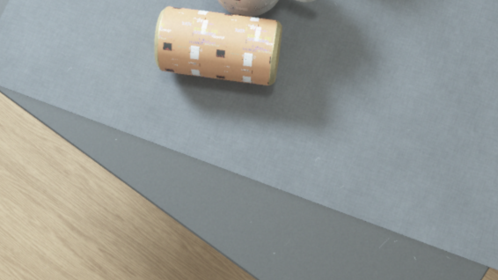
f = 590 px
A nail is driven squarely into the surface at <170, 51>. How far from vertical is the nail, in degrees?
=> roughly 42°
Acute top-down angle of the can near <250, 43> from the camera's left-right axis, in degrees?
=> roughly 9°
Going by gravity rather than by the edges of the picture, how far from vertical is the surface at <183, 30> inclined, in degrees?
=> roughly 87°
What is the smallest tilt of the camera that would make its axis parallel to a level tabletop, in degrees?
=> roughly 76°
